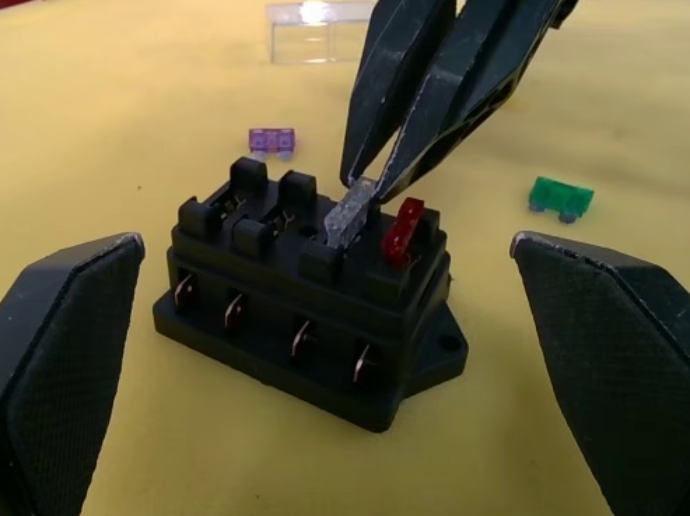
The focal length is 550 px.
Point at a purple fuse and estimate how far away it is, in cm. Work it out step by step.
Pixel: (275, 140)
Opposite edges: (249, 143), (294, 143)
Apparent size = 294 - 249 = 45 px
Real size ≈ 1.8 cm
Distance from the camera = focal length * real size / apparent size = 550 * 1.8 / 45 = 22.0 cm
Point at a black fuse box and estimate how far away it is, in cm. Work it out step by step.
Pixel: (304, 308)
Opposite edges: (167, 253), (464, 337)
Apparent size = sqrt((464 - 167)^2 + (337 - 253)^2) = 309 px
Real size ≈ 7.7 cm
Distance from the camera = focal length * real size / apparent size = 550 * 7.7 / 309 = 13.7 cm
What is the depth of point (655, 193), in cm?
19.8
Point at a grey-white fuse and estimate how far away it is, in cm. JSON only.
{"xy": [349, 211], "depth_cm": 13.0}
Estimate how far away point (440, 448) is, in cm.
11.7
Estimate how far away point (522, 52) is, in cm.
11.7
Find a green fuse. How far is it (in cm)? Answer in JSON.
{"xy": [561, 199], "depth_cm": 18.7}
